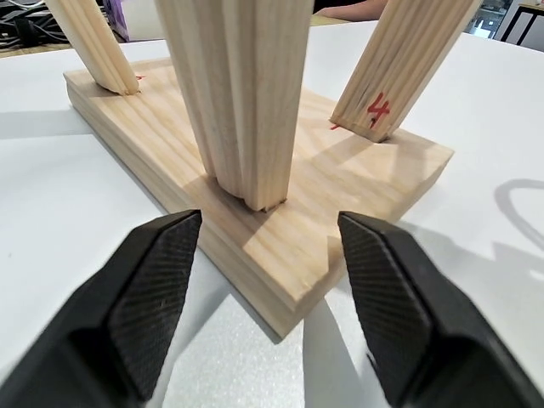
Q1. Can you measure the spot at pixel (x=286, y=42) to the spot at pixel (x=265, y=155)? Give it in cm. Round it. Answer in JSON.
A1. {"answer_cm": 3}

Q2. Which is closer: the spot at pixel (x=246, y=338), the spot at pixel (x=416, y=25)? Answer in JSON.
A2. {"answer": "spot at pixel (x=246, y=338)"}

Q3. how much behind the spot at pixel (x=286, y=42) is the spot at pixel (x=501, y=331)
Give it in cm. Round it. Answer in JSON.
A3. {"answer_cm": 3}

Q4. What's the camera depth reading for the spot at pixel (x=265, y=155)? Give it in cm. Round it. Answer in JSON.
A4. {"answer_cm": 9}

